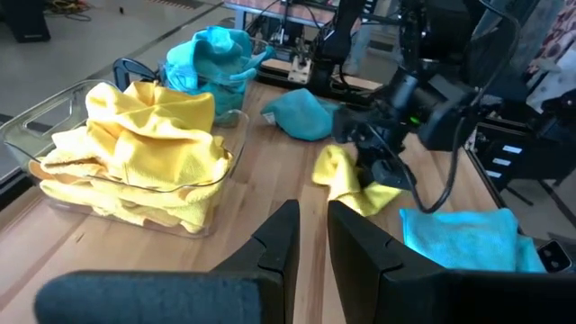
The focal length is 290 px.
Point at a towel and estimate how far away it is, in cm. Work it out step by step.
Position in the image: (342, 181)
Endpoints: (316, 160), (382, 208)
Size in pixels = sqrt((382 - 316)**2 + (208 - 160)**2) = 82 px
True size ~ 13.3 cm
Depth = focal length * true size / size in pixels = 290 * 13.3 / 82 = 47.0 cm
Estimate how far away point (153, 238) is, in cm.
36.6
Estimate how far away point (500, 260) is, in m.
0.385
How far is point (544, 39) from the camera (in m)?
2.477
